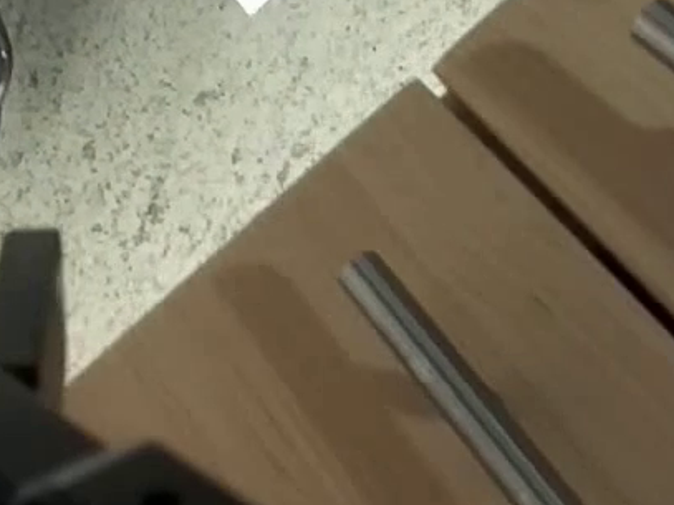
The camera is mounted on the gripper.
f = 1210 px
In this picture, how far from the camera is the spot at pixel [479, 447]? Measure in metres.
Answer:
Roughly 0.294 m from the viewpoint.
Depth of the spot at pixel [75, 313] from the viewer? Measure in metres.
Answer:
I'd estimate 0.747 m.
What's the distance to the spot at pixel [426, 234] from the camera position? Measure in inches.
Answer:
It's 12.9 in away.
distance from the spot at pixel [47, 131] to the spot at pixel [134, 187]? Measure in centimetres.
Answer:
Roughly 9.2 cm in a straight line.
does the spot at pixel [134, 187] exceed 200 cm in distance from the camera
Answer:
No
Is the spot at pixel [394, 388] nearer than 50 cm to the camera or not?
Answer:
Yes
